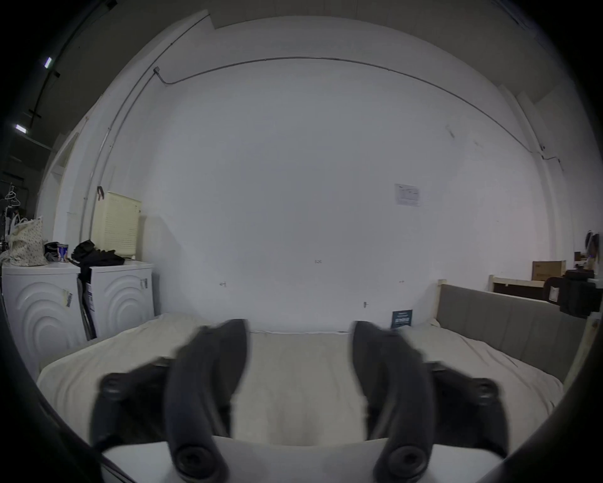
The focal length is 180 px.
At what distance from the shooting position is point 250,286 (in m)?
1.156

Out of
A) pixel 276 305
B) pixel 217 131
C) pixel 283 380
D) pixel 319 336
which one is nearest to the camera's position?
pixel 283 380

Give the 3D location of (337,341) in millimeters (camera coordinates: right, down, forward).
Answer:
(210, 580, 934)

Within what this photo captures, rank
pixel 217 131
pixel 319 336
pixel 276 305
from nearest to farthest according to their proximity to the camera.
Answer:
pixel 319 336
pixel 276 305
pixel 217 131

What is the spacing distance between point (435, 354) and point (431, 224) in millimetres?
957

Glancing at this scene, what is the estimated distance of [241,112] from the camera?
4.109 feet

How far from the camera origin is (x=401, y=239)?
116.3cm

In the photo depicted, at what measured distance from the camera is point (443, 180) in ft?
3.898

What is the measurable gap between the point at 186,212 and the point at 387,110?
1.964 m

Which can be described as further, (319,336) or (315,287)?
(315,287)

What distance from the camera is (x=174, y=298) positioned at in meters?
1.156

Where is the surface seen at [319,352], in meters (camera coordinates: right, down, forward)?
(0.089, 0.562, 0.806)

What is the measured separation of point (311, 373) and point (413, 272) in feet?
3.268

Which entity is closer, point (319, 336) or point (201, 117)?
point (319, 336)

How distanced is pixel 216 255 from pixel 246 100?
1410mm

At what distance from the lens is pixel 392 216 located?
1.175 metres

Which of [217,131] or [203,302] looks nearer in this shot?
[203,302]

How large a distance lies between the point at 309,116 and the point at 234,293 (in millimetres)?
1487

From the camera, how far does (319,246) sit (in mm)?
1168

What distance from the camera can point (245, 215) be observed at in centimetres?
119.2

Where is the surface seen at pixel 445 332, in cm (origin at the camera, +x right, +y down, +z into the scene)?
(93.3, 58.3, 81.6)

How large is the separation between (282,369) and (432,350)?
76.8 centimetres

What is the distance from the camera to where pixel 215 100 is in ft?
4.179
